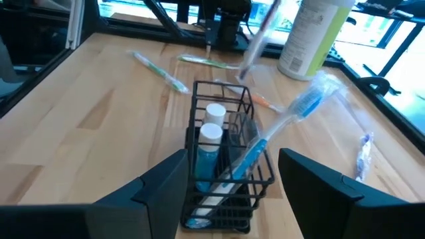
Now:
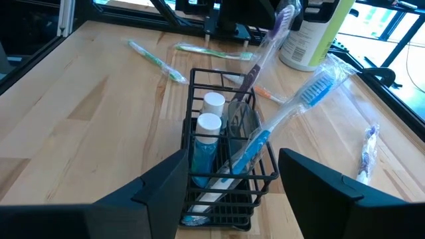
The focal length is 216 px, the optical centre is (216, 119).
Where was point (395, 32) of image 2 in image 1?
[393, 39]
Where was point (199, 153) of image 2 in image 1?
[202, 160]
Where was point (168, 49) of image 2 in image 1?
[171, 60]
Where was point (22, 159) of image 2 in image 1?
[36, 165]
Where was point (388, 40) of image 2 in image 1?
[386, 48]
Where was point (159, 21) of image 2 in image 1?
[161, 33]
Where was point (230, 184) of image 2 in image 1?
[230, 188]
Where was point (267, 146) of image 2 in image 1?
[265, 154]
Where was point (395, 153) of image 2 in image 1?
[389, 159]
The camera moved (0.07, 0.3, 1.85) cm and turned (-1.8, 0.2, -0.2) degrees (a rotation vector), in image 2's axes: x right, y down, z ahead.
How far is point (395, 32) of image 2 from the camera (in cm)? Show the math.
Same point in image 1: (393, 39)
Lens distortion: small
Corrected for the turn = (393, 39) rotated by (1.8, -0.2, 0.2) degrees = (394, 32)
Shift in x = 394 - 395 = -1 px, too small to triangulate
Estimated depth: about 330.9 cm
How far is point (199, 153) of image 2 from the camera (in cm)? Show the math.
Same point in image 1: (202, 160)
Lens distortion: small
Corrected for the turn = (202, 160) rotated by (1.8, -0.2, 0.2) degrees = (201, 153)
Shift in x = 201 - 199 = 2 px, too small to triangulate
Estimated depth: about 20.7 cm
